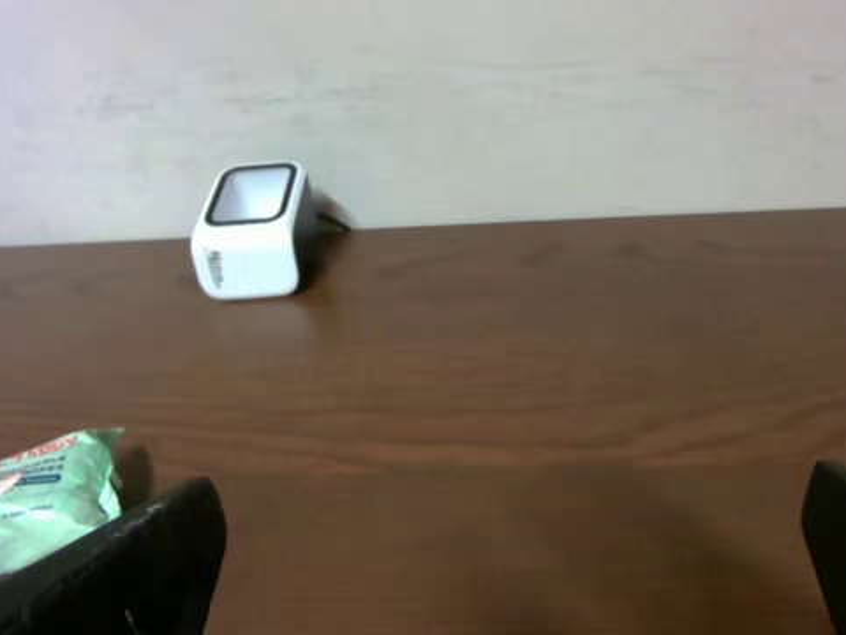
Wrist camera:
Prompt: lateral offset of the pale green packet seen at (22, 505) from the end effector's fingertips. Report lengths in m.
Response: left by 0.232 metres

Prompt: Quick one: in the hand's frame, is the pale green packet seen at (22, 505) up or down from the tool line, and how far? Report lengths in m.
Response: down by 0.126 metres

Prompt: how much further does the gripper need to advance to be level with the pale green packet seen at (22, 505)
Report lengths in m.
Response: 0.137 metres

